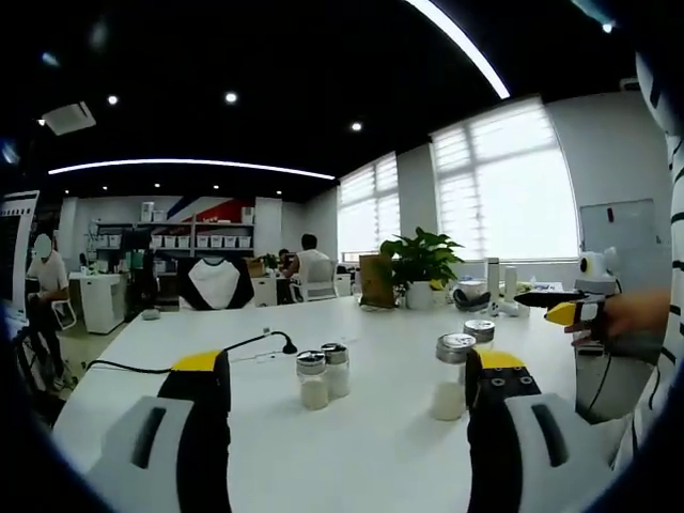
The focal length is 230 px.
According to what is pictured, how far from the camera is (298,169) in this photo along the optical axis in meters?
3.69

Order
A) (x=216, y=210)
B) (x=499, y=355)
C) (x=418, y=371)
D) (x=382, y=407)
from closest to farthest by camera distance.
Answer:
1. (x=499, y=355)
2. (x=382, y=407)
3. (x=418, y=371)
4. (x=216, y=210)

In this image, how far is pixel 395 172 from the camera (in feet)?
10.84

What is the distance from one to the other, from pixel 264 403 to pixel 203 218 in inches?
203.21

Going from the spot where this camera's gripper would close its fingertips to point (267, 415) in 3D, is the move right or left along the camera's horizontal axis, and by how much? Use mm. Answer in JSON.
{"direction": "left", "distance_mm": 118}

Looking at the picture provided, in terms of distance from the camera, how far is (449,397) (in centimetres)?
22.8

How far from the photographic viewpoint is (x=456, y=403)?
0.739ft

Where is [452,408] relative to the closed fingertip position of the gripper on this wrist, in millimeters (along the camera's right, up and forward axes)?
(141, -158, 101)

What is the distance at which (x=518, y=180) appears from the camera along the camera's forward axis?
1.76 meters

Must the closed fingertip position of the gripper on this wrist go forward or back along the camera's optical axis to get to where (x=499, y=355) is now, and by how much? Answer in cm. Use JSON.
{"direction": "back", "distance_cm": 3.5}

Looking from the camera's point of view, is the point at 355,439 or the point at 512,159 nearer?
the point at 355,439

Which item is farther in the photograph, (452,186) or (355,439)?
(452,186)

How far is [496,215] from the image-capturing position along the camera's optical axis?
6.644ft

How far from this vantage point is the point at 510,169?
182.6 cm

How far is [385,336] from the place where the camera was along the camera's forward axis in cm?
62.4

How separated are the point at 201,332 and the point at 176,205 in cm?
494.2

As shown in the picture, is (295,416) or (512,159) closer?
(295,416)

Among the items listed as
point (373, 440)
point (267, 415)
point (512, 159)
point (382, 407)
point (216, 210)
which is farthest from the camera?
point (216, 210)

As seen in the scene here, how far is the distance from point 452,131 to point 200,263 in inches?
119.28

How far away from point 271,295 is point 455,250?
2.38 metres

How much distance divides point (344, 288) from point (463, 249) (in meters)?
1.73

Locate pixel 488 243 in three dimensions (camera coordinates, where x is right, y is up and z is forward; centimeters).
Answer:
(152.1, 11.3, 211.6)

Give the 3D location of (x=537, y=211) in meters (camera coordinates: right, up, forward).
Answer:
(1.861, 0.421, 1.624)

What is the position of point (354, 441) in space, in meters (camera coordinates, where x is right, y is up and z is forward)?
(0.006, -0.235, 0.207)

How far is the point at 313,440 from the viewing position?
8.15 inches

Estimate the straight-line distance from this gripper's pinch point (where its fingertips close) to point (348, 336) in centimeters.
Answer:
54.8

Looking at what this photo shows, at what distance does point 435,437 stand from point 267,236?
205.77 inches
